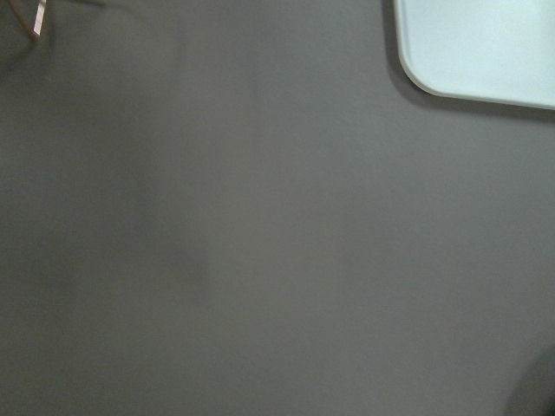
what is distance of the point at x=411, y=403 to the camera
Reply in plain English.
276 mm, roughly.
what is distance of the point at x=269, y=260 to the camera
Reply in plain English.
275 mm, roughly.
what is distance of the point at x=219, y=151 to the camera
Reply in plain English.
284 mm, roughly.
